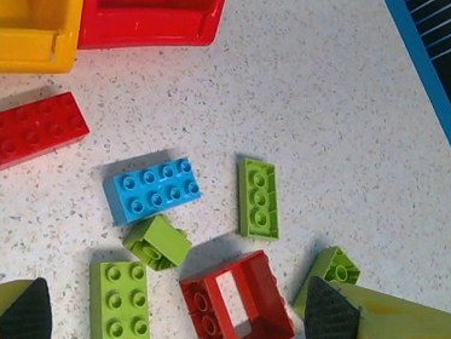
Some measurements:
The narrow green brick at (259, 197) is fixed in place; which horizontal direction should the small tilted green brick at (157, 241) be shifted to reach it?
Answer: right
Which way in the frame, right or left, does the red brick at (32, 130) need to be nudged to align with the gripper?
Answer: right
Looking at the photo, should the gripper move up or down to increase its distance from the lime green brick at (120, 316)?
Answer: up
To get the small tilted green brick at (157, 241) onto the red brick at (32, 130), is the required image direction down or up?
Answer: up
